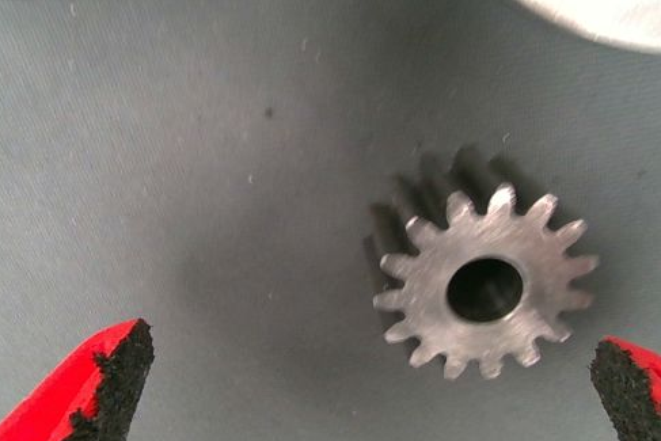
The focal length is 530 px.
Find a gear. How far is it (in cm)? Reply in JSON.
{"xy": [486, 286], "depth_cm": 10.5}
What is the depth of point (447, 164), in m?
0.11
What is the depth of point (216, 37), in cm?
10.0
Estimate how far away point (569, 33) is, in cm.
10.3
